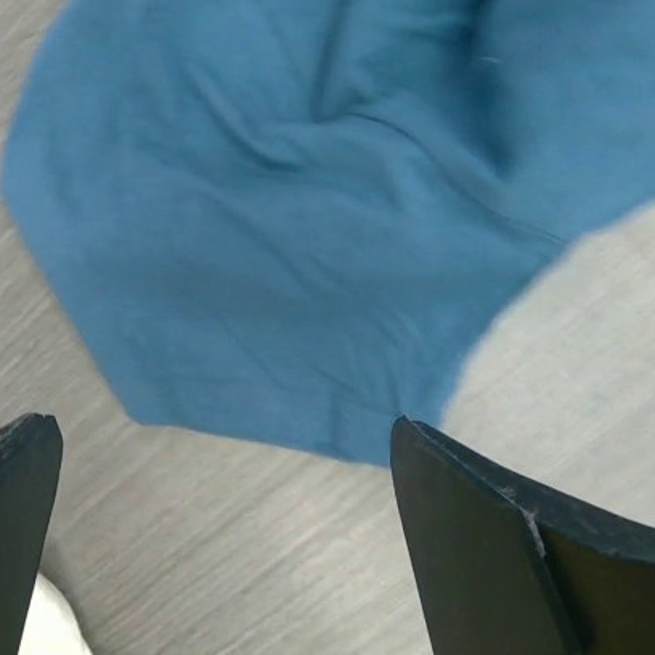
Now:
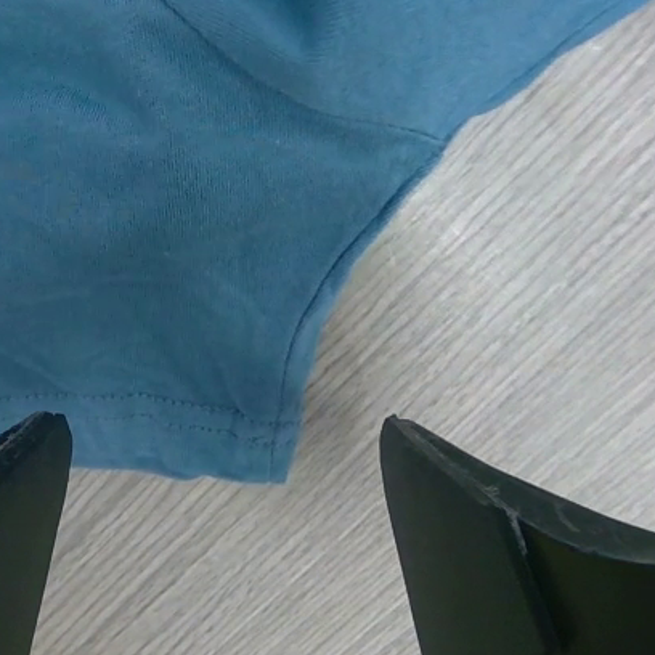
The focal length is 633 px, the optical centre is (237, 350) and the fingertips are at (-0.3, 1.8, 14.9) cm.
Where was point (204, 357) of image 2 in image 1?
[383, 372]
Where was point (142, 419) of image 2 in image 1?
[327, 412]
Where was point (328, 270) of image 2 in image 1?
[478, 321]
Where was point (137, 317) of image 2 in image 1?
[344, 336]
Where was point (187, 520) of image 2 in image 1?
[339, 499]
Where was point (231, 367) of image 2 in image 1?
[399, 383]
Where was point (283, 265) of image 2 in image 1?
[450, 314]
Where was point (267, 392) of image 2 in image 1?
[420, 405]
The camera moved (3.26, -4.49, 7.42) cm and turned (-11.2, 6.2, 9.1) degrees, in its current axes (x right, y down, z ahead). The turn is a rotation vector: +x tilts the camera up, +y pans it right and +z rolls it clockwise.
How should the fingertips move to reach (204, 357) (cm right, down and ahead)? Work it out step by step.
Same point in image 1: (383, 372)
Lens distortion: small
With the camera's turn undone = (383, 372) rotated by (11.2, -6.2, -9.1) degrees = (306, 230)
Shift in y = 230 - 357 = -127 px
Pixels from centre = 230 - 350 = -120 px
Depth = (focal length × move down - pixels from centre × move ahead) / shift = (633 × (-4.49) - (-120) × 7.42) / (-127) = (-2842.17 - (-890.4)) / (-127) = -1951.77 / (-127) = 15.4 cm
Right of the camera = (x - centre x) × depth / focal length = (204 - 237) × 15.4 / 633 = -0.8 cm
Down from the camera = (y - centre y) × depth / focal length = (357 - 350) × 15.4 / 633 = 0.2 cm
Offset = (right, down, depth) - fingertips = (-0.8, 0.2, 15.4) - (-0.3, 1.8, 14.9) = (-0.5, -1.6, 0.5) cm
Between the fingers? no
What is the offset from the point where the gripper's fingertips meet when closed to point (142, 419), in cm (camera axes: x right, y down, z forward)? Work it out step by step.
Same point in image 1: (327, 412)
Lens distortion: small
With the camera's turn undone = (327, 412) rotated by (11.2, -6.2, -9.1) degrees = (257, 279)
Shift in y = 279 - 419 = -140 px
Pixels from centre = 279 - 350 = -71 px
Depth = (focal length × move down - pixels from centre × move ahead) / shift = (633 × (-4.49) - (-71) × 7.42) / (-140) = (-2842.17 - (-526.82)) / (-140) = -2315.35 / (-140) = 16.5 cm
Right of the camera = (x - centre x) × depth / focal length = (142 - 237) × 16.5 / 633 = -2.5 cm
Down from the camera = (y - centre y) × depth / focal length = (419 - 350) × 16.5 / 633 = 1.8 cm
Offset = (right, down, depth) - fingertips = (-2.5, 1.8, 16.5) - (-0.3, 1.8, 14.9) = (-2.2, 0.0, 1.6) cm
Between the fingers? maybe
